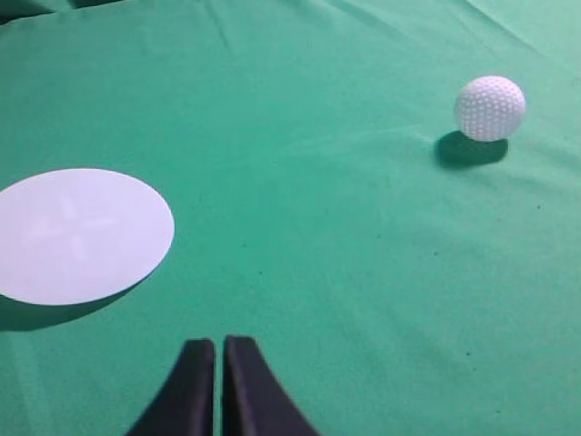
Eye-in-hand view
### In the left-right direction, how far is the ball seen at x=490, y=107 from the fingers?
right 165 millimetres

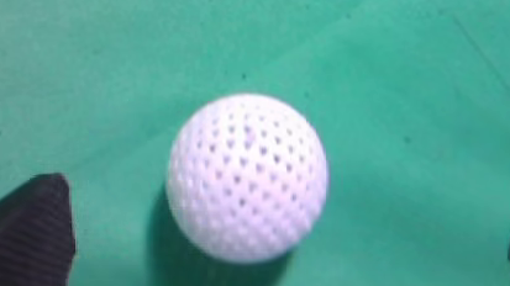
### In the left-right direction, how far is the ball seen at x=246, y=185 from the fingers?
left 11 millimetres

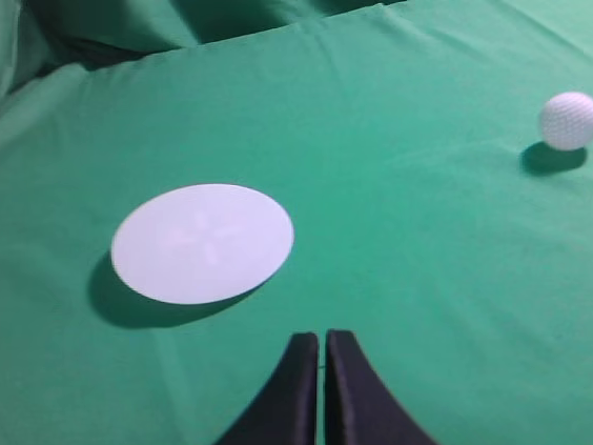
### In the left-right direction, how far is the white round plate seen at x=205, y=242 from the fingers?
left 78 millimetres

